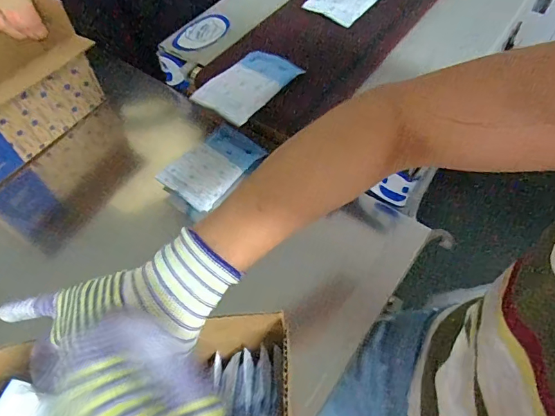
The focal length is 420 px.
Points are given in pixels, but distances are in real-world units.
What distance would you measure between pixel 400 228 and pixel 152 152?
65.5cm

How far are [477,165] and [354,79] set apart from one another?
0.433 meters

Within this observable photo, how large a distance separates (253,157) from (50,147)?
31.5cm

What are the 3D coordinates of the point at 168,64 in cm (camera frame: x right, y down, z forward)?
(-17.1, -22.7, 65.3)

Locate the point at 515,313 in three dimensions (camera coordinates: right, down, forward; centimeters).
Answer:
(16.7, 7.4, 29.6)

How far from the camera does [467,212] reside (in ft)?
1.665

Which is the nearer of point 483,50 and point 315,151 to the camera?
point 315,151

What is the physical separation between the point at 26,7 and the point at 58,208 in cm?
30.6

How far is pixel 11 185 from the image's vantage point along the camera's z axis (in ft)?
1.985

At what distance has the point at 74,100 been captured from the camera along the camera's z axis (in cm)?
62.5

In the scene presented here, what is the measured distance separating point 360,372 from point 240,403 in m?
0.262

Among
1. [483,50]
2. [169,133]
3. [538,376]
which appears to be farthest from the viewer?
[483,50]

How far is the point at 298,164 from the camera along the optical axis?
32.7 cm

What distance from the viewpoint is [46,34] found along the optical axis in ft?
1.884

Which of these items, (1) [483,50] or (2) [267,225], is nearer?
(2) [267,225]

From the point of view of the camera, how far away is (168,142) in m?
1.013

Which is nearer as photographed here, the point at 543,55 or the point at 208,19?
the point at 543,55

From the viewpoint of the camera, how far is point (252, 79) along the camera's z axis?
55.5 centimetres

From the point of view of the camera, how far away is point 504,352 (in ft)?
0.993

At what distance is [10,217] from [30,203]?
0.110 feet

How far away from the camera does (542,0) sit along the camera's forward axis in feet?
3.661

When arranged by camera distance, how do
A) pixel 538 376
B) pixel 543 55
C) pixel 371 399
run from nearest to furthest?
1. pixel 543 55
2. pixel 538 376
3. pixel 371 399

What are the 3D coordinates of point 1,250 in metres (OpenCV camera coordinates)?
(-0.570, 0.088, 0.868)
